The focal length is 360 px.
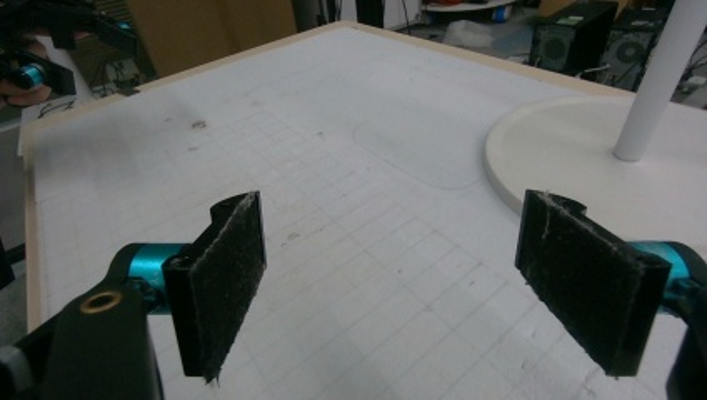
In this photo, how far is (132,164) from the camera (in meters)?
0.37

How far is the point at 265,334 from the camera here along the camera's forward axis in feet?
0.68

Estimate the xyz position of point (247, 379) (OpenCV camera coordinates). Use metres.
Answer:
(-0.055, 0.094, 0.189)

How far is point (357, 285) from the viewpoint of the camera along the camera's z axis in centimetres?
22.5

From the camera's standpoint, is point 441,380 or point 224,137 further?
point 224,137

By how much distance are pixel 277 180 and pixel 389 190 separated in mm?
100

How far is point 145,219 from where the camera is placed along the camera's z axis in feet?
0.99

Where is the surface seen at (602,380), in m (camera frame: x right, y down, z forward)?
(0.115, 0.084, 0.166)

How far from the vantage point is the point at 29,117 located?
2010 mm

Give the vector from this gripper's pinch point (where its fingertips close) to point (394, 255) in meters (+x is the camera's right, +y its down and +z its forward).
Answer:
(0.018, 0.029, 0.127)

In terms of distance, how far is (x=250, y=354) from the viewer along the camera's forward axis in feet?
0.65

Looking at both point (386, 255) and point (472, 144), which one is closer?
point (386, 255)

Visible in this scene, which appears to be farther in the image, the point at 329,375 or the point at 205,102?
the point at 205,102

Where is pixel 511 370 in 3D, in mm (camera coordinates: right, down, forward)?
(77, 83, 175)

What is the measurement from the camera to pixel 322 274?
0.771 feet

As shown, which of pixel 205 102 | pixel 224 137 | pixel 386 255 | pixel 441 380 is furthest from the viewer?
pixel 205 102

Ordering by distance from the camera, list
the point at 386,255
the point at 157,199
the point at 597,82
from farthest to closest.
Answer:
the point at 597,82 > the point at 157,199 > the point at 386,255

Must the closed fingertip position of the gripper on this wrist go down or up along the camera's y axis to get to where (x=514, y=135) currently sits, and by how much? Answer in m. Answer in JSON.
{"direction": "up", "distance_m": 0.063}

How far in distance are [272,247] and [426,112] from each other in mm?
221

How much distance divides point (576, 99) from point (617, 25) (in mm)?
1407

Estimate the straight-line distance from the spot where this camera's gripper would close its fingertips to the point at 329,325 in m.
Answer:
0.12

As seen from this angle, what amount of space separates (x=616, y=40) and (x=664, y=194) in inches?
58.86

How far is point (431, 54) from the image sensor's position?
1.659ft

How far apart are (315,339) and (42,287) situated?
0.689 ft

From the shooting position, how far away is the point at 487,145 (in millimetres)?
303

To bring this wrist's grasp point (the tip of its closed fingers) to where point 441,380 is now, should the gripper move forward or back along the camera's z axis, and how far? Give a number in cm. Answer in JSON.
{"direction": "forward", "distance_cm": 6.3}

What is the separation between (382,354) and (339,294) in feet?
0.15
